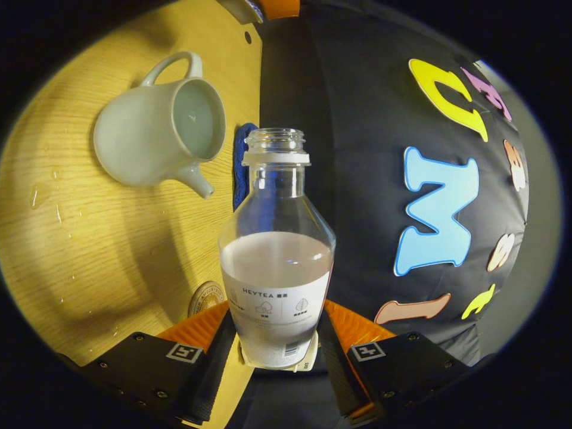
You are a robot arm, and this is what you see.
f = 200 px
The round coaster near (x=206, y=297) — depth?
approx. 211 millimeters

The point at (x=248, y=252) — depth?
approx. 74 millimeters

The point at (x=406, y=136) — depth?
approx. 351 millimeters

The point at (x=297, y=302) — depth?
approx. 74 millimeters

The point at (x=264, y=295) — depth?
approx. 71 millimeters

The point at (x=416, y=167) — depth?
approx. 366 millimeters

